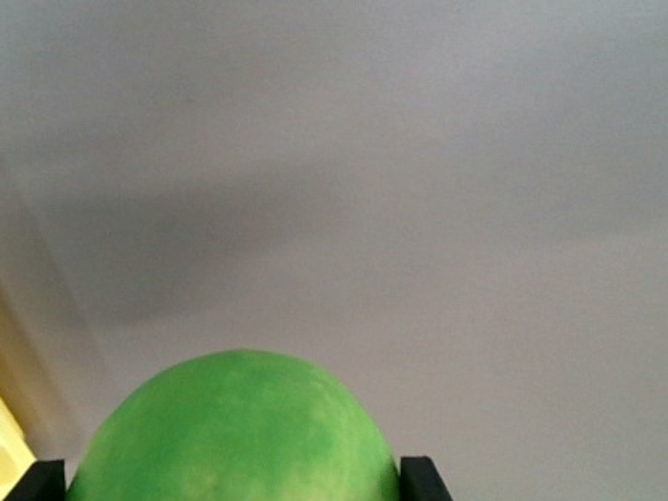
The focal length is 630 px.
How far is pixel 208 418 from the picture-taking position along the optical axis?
0.13 m

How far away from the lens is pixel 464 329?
0.36m

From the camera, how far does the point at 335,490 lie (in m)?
0.12

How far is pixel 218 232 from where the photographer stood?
32.2 cm

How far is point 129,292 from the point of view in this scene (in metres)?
0.34

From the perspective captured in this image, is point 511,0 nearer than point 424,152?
Yes

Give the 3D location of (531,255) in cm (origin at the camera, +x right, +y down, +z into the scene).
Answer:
(10.2, 0.2, 33.4)

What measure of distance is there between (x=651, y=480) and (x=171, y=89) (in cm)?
40.0

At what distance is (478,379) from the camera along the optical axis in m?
0.38

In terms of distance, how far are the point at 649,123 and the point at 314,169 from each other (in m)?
0.15

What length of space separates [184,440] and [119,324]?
0.820 ft

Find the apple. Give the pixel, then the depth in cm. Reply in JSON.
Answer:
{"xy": [239, 469], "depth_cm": 11.9}

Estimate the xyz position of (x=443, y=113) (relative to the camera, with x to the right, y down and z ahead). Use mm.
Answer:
(49, -62, 290)

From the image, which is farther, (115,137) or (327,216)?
(327,216)

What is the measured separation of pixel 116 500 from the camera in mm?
118

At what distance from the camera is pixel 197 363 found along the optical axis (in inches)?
5.83

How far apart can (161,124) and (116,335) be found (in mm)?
140

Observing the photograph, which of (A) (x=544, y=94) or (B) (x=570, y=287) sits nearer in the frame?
(A) (x=544, y=94)
